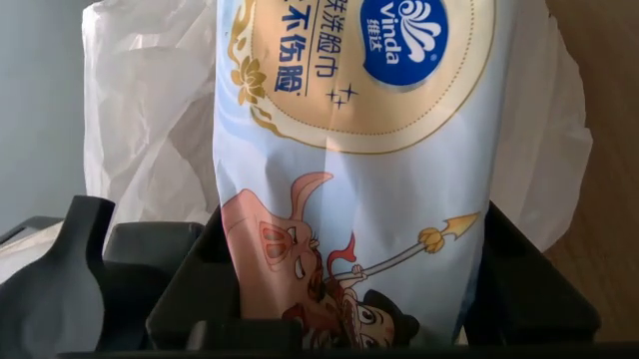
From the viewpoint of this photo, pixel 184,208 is 160 mm away.
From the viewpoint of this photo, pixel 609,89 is 246 mm away.
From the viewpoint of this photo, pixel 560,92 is 212 mm away.
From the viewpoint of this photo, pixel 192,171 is 163 mm away.
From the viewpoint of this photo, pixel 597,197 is 217 mm away.
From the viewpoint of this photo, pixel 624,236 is 208 mm away.
